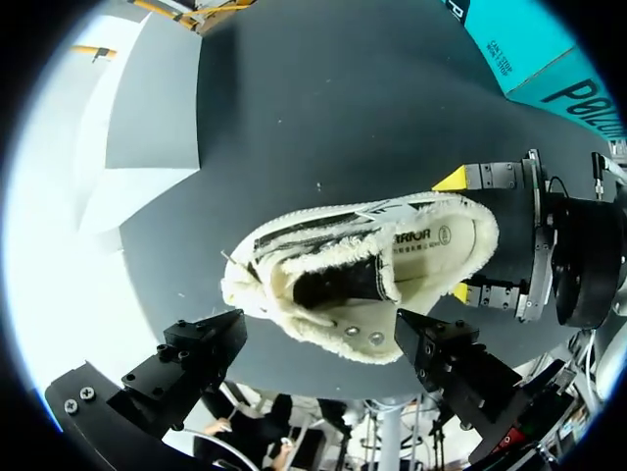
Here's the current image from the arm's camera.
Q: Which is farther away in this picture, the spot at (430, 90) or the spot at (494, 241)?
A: the spot at (430, 90)
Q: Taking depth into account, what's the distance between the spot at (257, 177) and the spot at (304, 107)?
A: 9.2 cm
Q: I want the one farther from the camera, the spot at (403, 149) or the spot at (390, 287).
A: the spot at (403, 149)
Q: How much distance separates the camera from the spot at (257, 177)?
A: 21.5 cm
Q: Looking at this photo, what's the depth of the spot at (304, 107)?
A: 18.6 cm
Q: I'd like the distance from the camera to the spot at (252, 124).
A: 20.3 cm
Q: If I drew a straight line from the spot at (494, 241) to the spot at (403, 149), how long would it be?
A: 11.9 cm
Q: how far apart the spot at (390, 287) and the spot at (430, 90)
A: 19.9 cm
